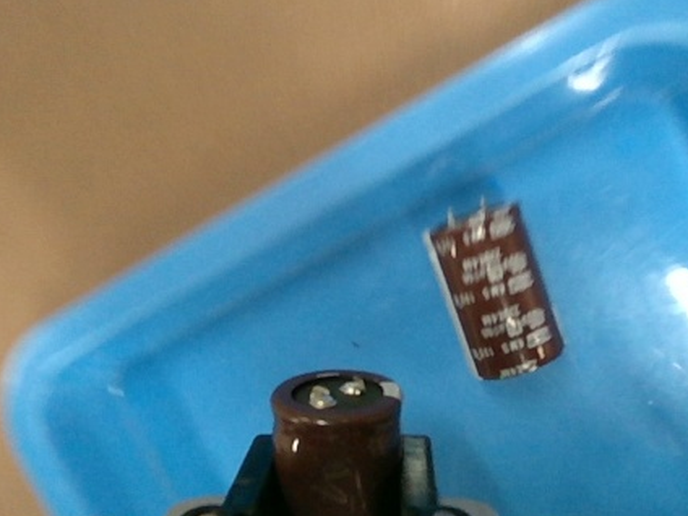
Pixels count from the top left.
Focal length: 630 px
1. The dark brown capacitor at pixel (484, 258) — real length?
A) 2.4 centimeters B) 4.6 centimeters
B
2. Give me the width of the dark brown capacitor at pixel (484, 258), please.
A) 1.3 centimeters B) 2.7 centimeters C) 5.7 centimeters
B
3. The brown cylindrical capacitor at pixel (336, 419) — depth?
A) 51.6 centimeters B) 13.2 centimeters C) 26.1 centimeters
B
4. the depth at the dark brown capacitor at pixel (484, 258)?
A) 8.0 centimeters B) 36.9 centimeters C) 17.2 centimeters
C
